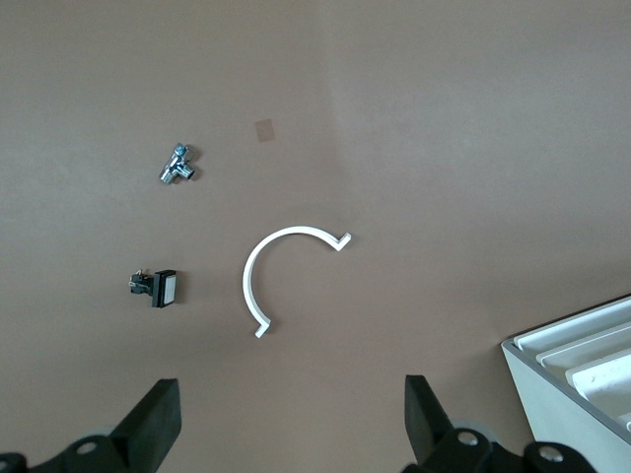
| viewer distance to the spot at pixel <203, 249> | 0.563 m |
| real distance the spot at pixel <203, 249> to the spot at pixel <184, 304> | 0.089 m |
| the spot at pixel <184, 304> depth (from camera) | 0.571 m |
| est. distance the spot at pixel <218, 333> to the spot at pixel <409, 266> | 0.303 m |
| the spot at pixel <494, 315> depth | 0.570 m |
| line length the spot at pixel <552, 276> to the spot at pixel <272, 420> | 0.476 m |
